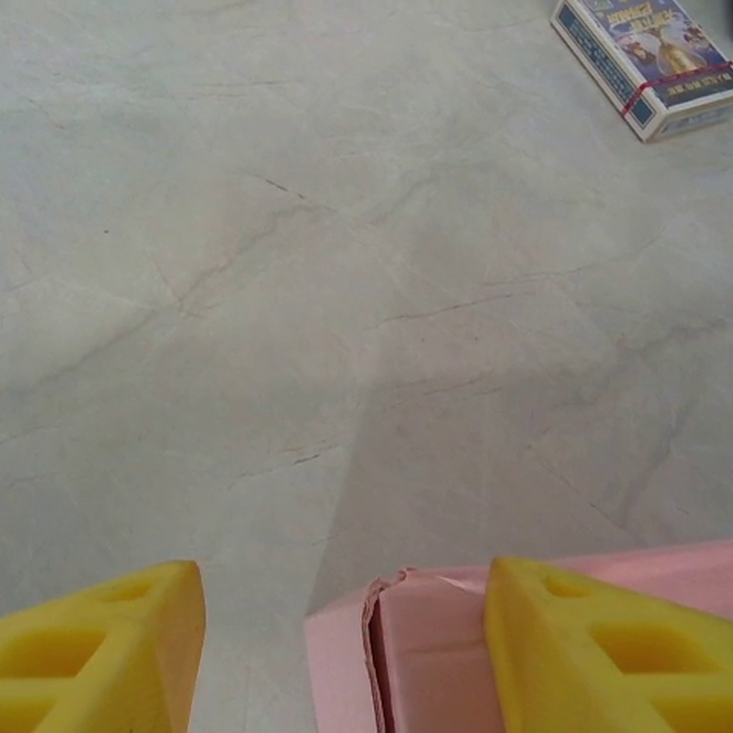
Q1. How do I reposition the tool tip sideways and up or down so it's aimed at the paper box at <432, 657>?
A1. Right by 1.3cm, down by 0.6cm.

